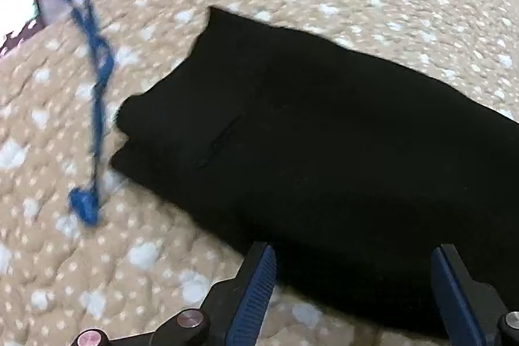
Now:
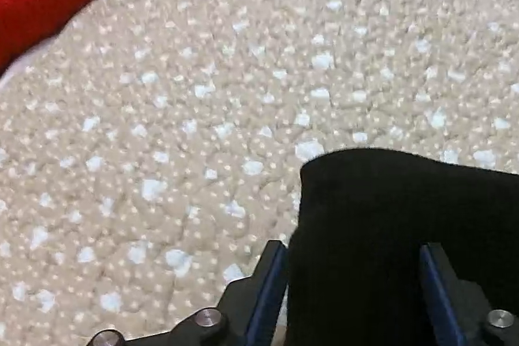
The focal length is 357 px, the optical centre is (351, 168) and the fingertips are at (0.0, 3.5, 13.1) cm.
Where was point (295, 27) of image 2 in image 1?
[484, 25]
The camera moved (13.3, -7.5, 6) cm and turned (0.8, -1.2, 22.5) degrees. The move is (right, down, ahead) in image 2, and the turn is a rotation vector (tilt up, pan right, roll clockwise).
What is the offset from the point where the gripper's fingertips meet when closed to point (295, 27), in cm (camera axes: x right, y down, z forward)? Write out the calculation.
Same point in image 1: (484, 25)
Lens distortion: too large to triangulate
Depth ≈ 29.8 cm
Right of the camera ≈ -5.0 cm
Down from the camera ≈ -12.5 cm
From the fingertips = (right, down, depth) - fingertips = (-5.0, -12.5, 29.8) - (0.0, 3.5, 13.1) = (-5.0, -16.0, 16.7) cm
Would closing now pinch that exact spot? no
